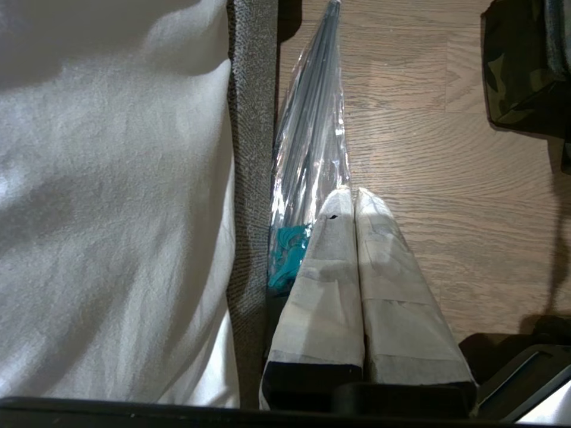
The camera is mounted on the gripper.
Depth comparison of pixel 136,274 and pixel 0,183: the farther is pixel 136,274.
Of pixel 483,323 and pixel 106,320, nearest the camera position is pixel 106,320.
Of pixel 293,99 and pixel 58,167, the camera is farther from pixel 293,99.
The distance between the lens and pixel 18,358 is 4 inches.
